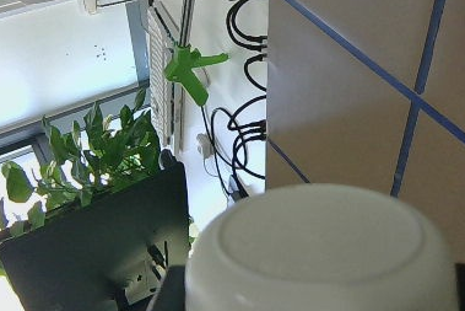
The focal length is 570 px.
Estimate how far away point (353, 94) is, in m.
0.577
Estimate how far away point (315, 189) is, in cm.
14.4
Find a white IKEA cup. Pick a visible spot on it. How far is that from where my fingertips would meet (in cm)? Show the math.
Where the fingertips would meet: pixel (316, 295), depth ≈ 16.0 cm
White IKEA cup: pixel (318, 280), depth ≈ 10.8 cm
Forward = object depth - fingertip depth = 10.8 - 16.0 = -5.2 cm
Right of the fingertips ≈ -0.3 cm
Down from the fingertips ≈ -2.2 cm
Total distance = √(forward² + right² + down²) = √((-5.2)² + (-0.3)² + (-2.2)²) = 5.7 cm
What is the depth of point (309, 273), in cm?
11.1
